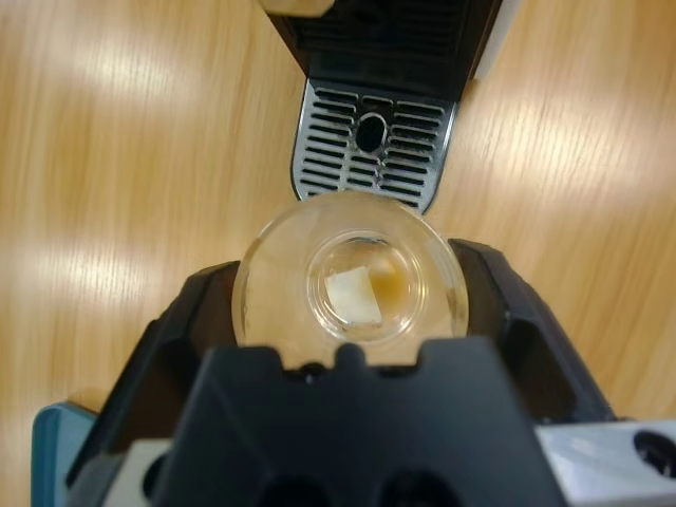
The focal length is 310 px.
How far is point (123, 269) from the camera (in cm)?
24.2
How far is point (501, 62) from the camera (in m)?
0.177
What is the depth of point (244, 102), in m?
0.209
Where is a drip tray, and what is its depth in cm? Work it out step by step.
Pixel: (364, 139)
Edges: (297, 137), (444, 162)
Size in the image = sqrt((444 - 297)^2 + (162 - 137)^2) = 149 px
Real size: about 8.3 cm
Depth = focal length * real size / size in the image = 310 * 8.3 / 149 = 17.3 cm
